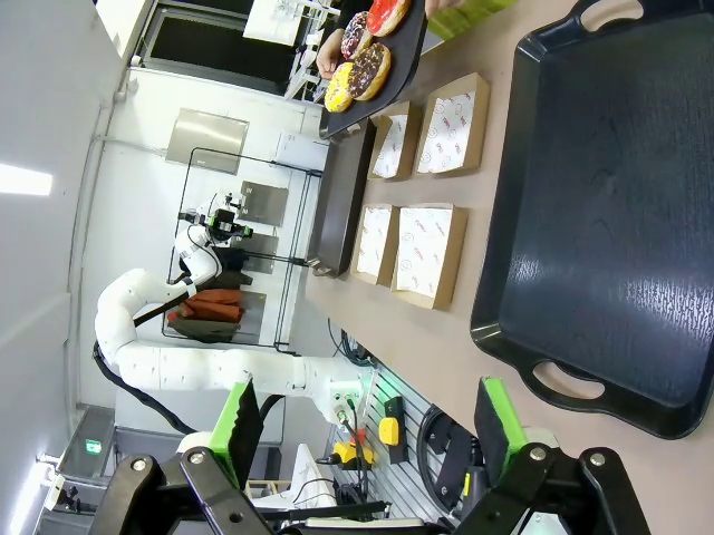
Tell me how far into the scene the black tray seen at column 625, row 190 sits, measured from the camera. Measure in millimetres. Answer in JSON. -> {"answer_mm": 304}
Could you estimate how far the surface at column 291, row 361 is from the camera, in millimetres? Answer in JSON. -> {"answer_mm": 1033}
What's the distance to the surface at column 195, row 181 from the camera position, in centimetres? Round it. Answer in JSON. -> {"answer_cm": 373}
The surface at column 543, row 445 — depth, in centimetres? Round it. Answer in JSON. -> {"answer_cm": 9}
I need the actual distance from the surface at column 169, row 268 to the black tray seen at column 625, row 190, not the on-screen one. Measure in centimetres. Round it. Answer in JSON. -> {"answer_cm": 404}
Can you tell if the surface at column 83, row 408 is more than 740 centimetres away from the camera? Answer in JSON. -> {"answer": false}
